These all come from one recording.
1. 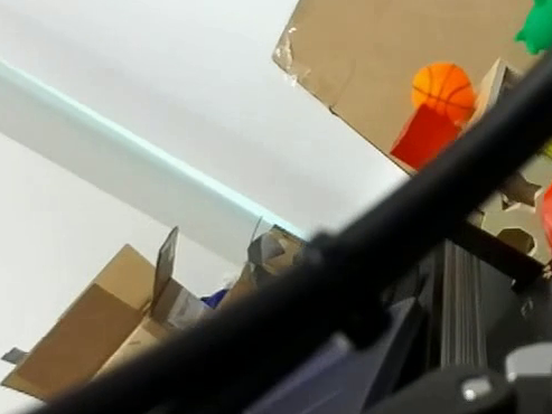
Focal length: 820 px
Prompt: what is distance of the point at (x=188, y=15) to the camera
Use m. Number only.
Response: 1.62

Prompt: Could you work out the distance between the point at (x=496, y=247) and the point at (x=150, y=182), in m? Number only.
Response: 1.12

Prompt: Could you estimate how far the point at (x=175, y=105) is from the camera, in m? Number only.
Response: 1.72

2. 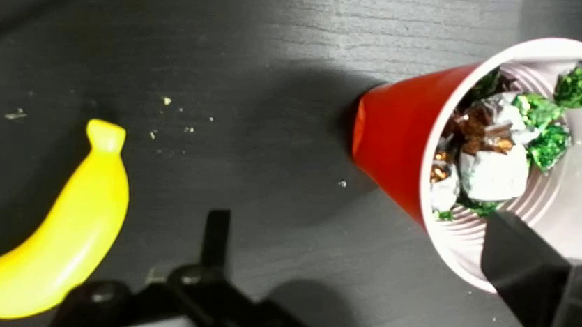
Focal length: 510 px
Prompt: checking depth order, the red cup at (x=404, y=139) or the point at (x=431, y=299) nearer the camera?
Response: red cup at (x=404, y=139)

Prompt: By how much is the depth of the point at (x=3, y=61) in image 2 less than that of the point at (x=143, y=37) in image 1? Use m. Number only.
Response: 1.45

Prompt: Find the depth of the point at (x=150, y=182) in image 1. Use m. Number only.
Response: 1.76

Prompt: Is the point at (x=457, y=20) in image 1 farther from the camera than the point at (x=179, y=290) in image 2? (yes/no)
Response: Yes.

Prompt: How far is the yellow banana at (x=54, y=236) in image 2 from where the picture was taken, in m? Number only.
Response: 0.20

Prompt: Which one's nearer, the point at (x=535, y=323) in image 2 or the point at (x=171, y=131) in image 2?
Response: point at (x=535, y=323) in image 2

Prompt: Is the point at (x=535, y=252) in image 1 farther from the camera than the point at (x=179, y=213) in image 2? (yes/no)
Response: Yes.

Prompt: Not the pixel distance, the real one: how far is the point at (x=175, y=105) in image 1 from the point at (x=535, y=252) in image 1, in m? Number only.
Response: 1.10

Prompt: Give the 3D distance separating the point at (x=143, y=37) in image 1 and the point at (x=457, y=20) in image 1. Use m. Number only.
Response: 0.81

